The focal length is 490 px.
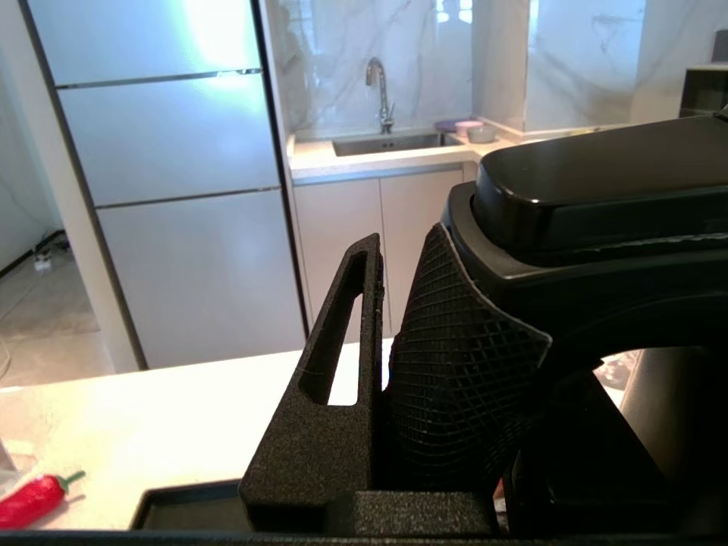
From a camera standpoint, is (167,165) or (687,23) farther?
(167,165)

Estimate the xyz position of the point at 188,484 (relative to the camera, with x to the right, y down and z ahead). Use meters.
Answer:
(-0.159, 0.192, 0.448)

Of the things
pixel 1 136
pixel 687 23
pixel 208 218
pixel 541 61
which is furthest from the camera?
pixel 1 136

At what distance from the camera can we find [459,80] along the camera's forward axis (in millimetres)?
2198

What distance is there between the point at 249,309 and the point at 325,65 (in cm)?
109.7

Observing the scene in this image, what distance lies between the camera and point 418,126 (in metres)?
2.277

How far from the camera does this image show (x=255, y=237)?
182.5cm

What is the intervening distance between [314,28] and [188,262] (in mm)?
1104

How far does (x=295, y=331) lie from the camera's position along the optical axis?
2011mm

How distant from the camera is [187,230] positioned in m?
1.785

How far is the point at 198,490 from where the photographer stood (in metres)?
0.443

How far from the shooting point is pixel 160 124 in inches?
63.58

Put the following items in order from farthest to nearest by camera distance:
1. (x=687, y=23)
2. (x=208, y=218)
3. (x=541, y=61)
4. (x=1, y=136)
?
(x=1, y=136) > (x=208, y=218) > (x=541, y=61) > (x=687, y=23)

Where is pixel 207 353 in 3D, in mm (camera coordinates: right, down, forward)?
(-628, 324, 2003)

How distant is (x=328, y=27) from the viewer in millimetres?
2074

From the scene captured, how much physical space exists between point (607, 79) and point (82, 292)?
292.6cm

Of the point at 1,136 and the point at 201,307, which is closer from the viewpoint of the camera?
the point at 201,307

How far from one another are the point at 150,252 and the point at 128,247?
2.96 inches

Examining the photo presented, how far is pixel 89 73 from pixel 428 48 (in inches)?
51.97

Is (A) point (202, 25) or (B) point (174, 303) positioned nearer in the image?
(A) point (202, 25)

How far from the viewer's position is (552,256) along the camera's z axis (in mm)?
60

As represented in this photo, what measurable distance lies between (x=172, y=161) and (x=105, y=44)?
1.247 feet

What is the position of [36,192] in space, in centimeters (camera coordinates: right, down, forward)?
(-246.9, -60.8, 380.0)
